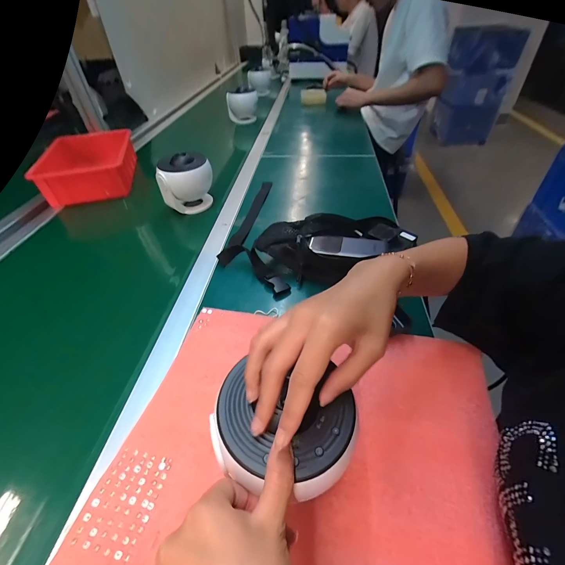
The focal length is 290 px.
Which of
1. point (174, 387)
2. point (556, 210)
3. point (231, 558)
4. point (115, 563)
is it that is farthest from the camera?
point (556, 210)

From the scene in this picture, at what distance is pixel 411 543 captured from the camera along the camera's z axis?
0.784 feet

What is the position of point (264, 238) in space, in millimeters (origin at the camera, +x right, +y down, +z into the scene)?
(-31, -75, 491)

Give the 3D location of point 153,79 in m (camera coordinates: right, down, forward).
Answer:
(-0.555, -0.877, 1.237)

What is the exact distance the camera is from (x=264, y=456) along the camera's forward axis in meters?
0.195

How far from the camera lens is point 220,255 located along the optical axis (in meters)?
0.516

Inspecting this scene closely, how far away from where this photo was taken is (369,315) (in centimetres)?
20.6

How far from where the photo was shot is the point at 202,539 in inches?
5.65

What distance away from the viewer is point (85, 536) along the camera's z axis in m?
0.252

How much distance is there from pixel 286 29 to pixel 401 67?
3.845 feet

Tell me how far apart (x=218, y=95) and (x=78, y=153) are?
0.590 metres

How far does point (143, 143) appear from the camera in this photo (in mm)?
1276

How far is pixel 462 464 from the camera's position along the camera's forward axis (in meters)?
0.280

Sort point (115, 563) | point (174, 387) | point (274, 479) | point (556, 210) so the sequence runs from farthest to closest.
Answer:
point (556, 210)
point (174, 387)
point (115, 563)
point (274, 479)

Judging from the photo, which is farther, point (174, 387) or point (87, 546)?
point (174, 387)

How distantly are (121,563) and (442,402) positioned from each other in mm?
340

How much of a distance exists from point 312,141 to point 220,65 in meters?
1.761

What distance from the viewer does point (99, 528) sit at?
0.840 ft

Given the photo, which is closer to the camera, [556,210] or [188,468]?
[188,468]

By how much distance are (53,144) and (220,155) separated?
64.3cm

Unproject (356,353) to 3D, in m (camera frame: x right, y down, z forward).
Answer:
(0.053, 0.051, 0.206)

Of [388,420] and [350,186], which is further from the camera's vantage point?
[350,186]

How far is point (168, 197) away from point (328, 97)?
3.636 ft
